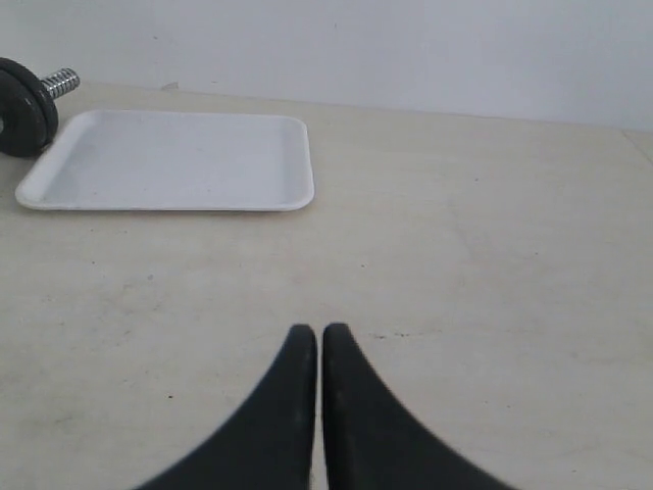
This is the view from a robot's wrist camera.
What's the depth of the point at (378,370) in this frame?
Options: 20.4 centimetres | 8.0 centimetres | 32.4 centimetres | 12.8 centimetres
32.4 centimetres
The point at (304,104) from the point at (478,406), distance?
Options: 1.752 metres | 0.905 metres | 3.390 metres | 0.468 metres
0.468 metres
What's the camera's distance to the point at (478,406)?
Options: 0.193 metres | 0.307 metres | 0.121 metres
0.307 metres
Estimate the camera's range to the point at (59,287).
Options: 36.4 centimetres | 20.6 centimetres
36.4 centimetres
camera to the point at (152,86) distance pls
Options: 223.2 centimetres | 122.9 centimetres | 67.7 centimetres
67.7 centimetres
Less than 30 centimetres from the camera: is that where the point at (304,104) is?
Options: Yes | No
No
